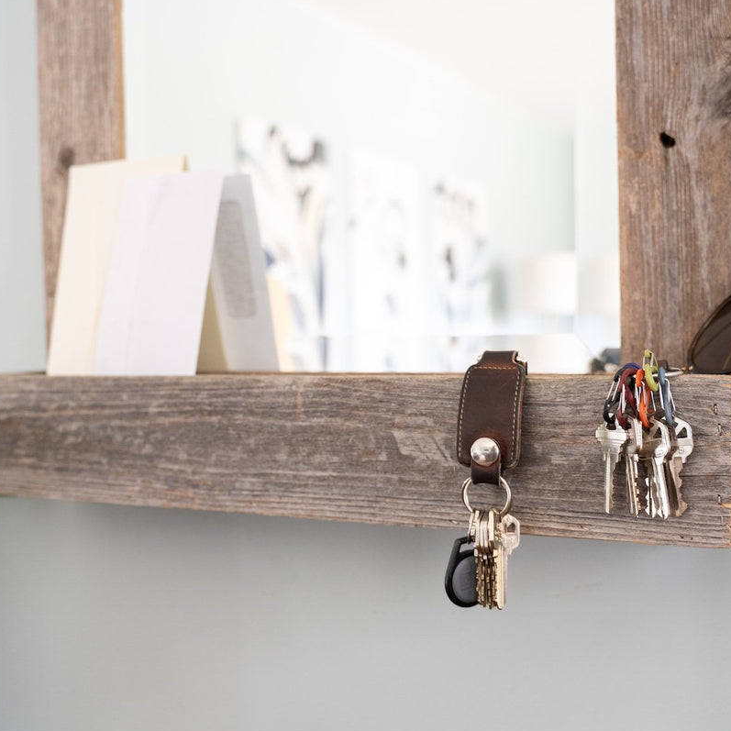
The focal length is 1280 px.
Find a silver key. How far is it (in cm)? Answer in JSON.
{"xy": [634, 464], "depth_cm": 73.8}
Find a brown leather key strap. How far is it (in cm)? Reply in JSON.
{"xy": [492, 414], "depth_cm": 77.7}
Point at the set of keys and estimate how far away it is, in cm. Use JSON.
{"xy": [645, 441], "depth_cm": 73.5}
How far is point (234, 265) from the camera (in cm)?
99.4
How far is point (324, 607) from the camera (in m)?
1.04
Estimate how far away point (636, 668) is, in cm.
91.4
